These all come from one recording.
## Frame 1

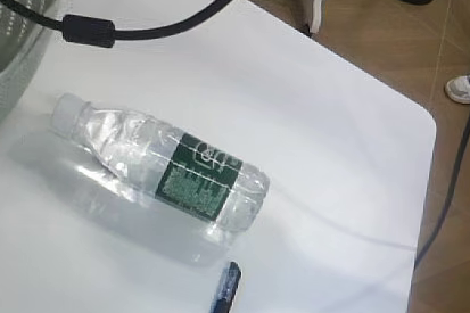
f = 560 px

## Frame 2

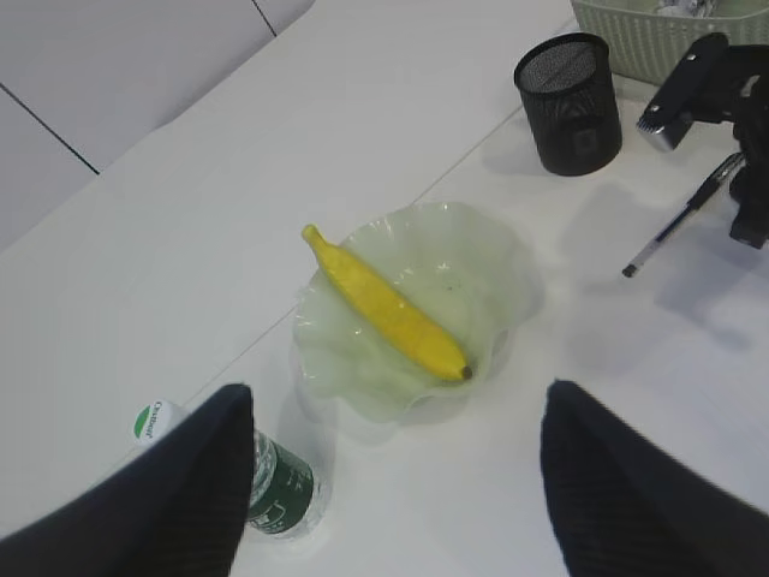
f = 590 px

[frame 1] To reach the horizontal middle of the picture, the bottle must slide right.
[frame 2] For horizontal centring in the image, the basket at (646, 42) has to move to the left.
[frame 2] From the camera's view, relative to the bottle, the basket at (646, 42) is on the right.
